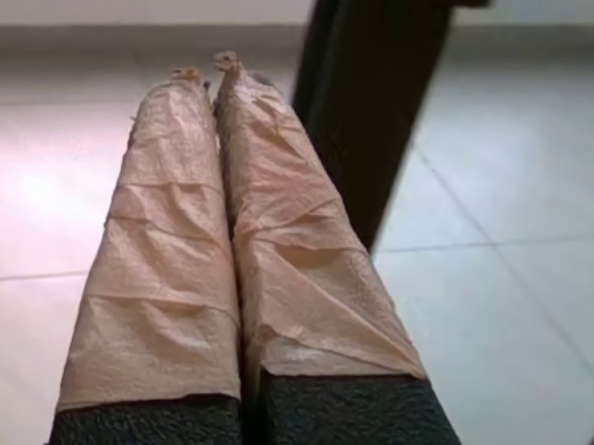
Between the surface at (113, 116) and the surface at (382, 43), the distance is 1.592 metres.
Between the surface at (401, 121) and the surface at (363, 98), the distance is 0.041 metres.
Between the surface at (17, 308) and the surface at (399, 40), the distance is 1.160 metres.
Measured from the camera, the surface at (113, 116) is 2.059 metres away.
